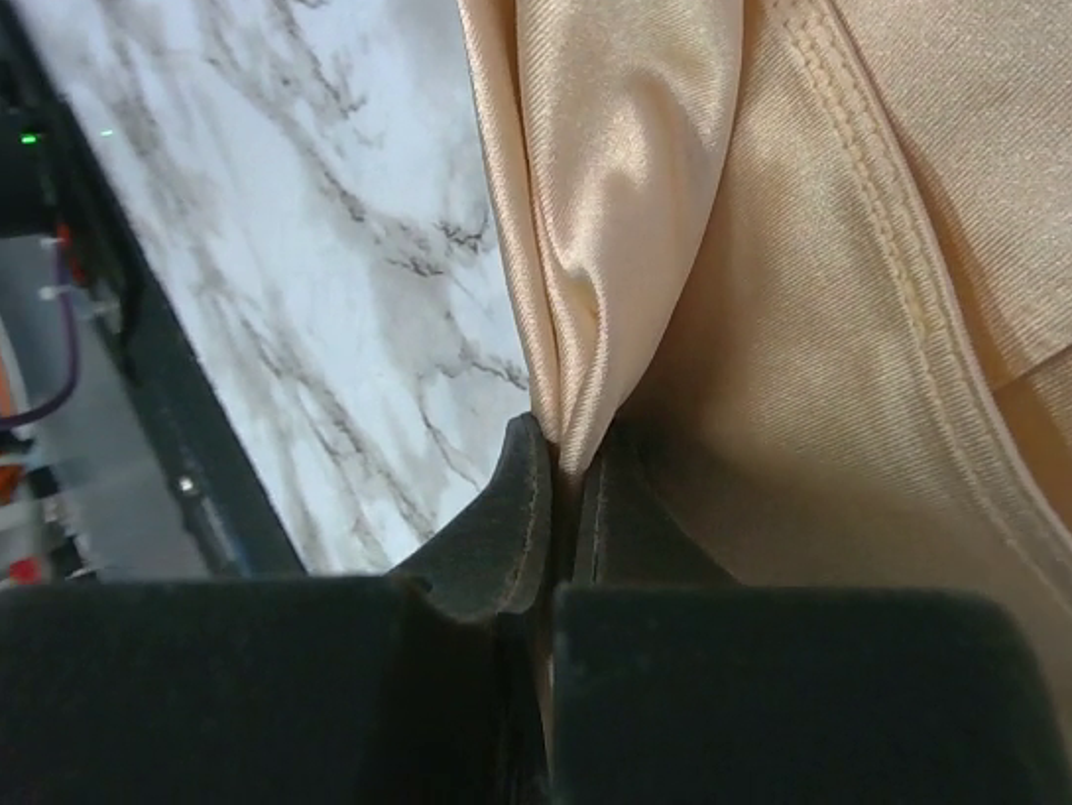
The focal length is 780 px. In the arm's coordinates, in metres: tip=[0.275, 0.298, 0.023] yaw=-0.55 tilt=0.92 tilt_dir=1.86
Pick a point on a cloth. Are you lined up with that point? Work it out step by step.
Cloth: pixel (864, 144)
Spot straight below the gripper: (615, 424)
Offset right in the image ~ 0.051 m
Offset up in the image ~ 0.057 m
Image right, in the arm's axes = (cos(yaw), sin(yaw)) = (cos(-0.55), sin(-0.55)) = (0.853, -0.523)
Image up, in the arm's axes = (-sin(yaw), cos(yaw)) = (0.523, 0.853)
Move = offset right * image right + offset up * image up = 0.051 * (0.853, -0.523) + 0.057 * (0.523, 0.853) = (0.073, 0.022) m
Goal = tip + move = (0.275, 0.298) + (0.073, 0.022) = (0.348, 0.320) m
Length of the move = sqrt(0.073**2 + 0.022**2) = 0.076 m
Lined up (within 0.02 m)? 0.076 >= 0.02, so no
